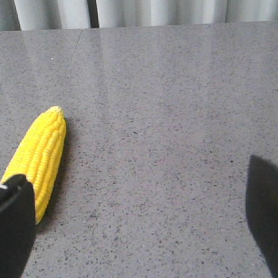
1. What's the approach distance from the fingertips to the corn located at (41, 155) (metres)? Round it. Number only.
0.22
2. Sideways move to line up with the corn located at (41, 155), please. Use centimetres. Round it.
10 left
